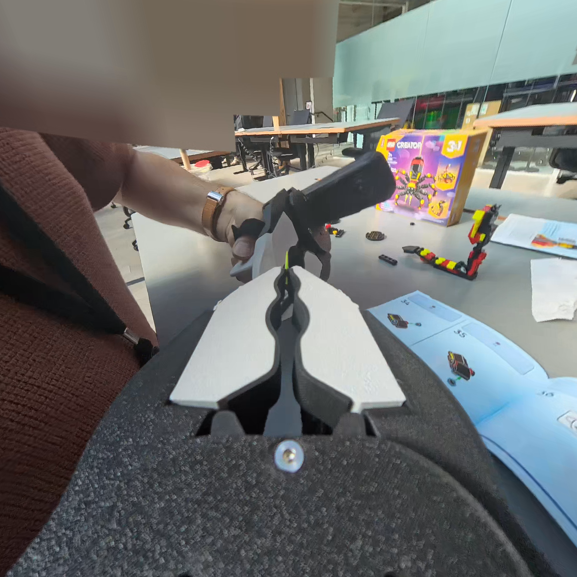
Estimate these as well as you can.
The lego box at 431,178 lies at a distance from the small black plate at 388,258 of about 187 mm.
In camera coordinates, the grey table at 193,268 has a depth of 412 mm.
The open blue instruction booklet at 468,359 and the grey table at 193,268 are 387 mm apart.
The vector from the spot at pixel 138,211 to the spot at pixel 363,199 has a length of 324 mm.
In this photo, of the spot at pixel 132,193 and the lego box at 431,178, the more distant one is the lego box at 431,178.
